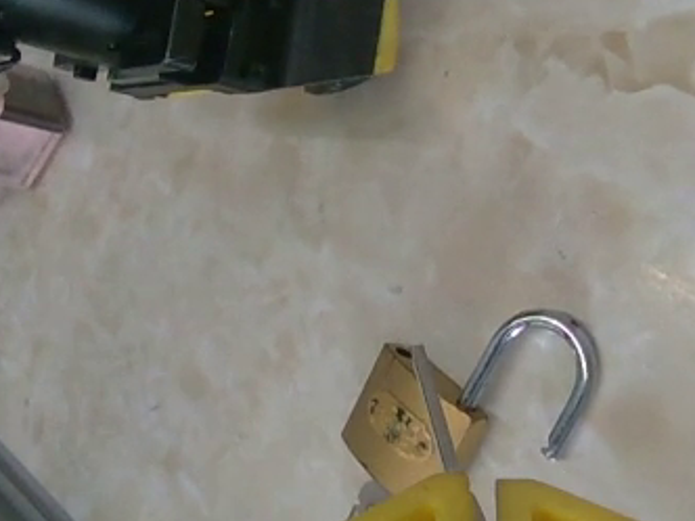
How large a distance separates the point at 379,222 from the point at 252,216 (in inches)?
3.19

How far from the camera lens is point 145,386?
1.396 ft

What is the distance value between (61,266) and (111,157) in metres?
0.07

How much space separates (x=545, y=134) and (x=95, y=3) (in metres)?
0.15

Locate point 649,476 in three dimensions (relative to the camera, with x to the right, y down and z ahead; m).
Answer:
(0.087, 0.063, 0.232)

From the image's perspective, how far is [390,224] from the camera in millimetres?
321

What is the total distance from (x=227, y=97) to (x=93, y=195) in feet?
0.41

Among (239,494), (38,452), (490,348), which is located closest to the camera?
(490,348)

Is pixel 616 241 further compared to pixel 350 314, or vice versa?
pixel 350 314

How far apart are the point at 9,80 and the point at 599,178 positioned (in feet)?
1.28

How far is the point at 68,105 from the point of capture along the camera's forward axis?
1.747ft

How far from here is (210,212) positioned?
0.41m

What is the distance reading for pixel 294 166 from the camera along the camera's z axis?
368 millimetres

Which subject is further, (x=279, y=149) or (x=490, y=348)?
(x=279, y=149)

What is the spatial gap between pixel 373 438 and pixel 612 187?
11.8cm

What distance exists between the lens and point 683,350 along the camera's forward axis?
22.9cm

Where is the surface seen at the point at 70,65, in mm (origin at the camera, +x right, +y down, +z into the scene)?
(-96, -69, 302)

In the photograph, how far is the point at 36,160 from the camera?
0.53 metres

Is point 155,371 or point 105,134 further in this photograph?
point 105,134

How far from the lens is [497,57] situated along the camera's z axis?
0.962 feet

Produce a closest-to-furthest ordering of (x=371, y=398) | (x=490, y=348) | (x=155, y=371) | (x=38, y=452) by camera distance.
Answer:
(x=490, y=348), (x=371, y=398), (x=155, y=371), (x=38, y=452)

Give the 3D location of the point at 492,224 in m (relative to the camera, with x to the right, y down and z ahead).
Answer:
(0.051, -0.013, 0.285)

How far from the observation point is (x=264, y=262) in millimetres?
373
